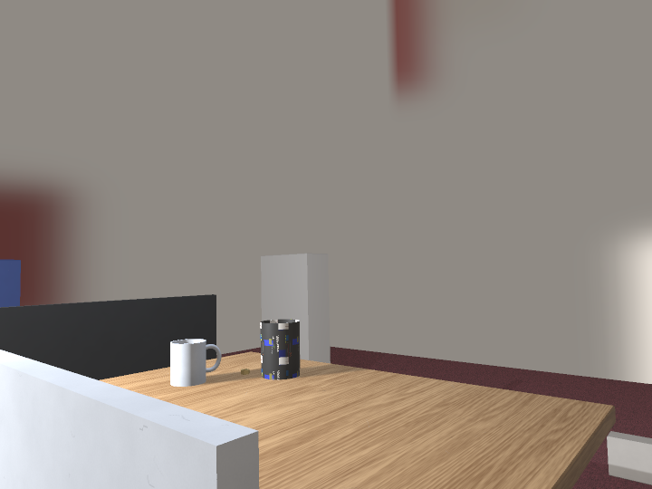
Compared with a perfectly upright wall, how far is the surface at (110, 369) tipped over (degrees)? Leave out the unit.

0

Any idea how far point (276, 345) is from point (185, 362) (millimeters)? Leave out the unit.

202

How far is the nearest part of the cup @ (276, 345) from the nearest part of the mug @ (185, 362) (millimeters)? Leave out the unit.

92

